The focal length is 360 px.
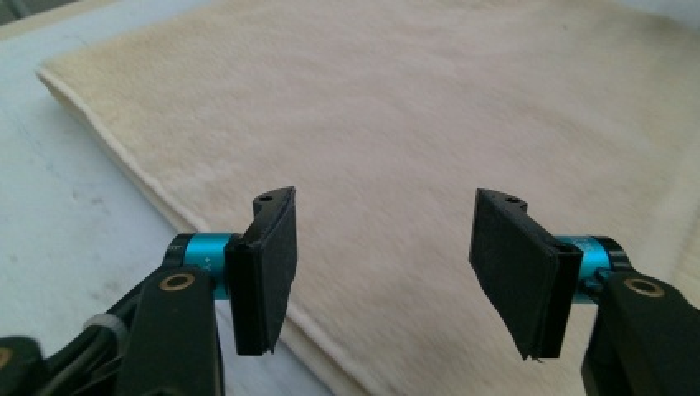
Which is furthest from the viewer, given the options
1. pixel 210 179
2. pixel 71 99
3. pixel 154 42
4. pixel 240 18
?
pixel 240 18

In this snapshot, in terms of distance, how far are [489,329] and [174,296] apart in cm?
12.5

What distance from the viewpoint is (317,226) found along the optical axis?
17.5cm

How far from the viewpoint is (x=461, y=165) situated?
198 mm

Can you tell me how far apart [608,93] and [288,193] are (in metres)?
0.246

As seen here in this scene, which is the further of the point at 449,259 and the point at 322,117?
the point at 322,117

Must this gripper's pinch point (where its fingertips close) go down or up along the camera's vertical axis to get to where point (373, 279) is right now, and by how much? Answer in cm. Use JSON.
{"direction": "down", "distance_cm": 2.8}

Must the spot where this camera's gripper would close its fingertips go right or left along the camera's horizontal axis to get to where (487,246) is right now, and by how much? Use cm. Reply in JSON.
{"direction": "right", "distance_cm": 2.7}

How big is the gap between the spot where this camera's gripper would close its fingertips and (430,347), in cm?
6.2

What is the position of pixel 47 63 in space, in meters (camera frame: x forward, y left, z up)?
(0.248, 0.212, 0.094)

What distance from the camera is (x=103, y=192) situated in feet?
0.615

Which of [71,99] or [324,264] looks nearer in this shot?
[324,264]

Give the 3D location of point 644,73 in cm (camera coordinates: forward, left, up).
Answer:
(25.3, -21.0, 8.9)

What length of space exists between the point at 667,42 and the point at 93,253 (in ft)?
1.360

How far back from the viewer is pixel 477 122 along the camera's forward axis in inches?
8.68

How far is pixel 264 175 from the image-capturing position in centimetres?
19.4

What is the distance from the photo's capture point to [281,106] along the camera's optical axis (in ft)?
0.754

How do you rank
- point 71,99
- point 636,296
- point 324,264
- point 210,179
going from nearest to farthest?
point 636,296 < point 324,264 < point 210,179 < point 71,99

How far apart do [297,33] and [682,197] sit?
0.887ft

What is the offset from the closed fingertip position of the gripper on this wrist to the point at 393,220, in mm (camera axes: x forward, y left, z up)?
(63, -12, -3)

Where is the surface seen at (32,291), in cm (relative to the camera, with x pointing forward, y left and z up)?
(15.5, 13.8, -4.0)

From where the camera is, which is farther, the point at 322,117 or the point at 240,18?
the point at 240,18

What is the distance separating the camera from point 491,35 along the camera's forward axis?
0.284 metres

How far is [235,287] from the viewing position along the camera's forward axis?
0.240ft

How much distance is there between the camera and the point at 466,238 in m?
0.170

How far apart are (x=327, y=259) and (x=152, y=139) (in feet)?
0.437

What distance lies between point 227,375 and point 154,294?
0.088 metres
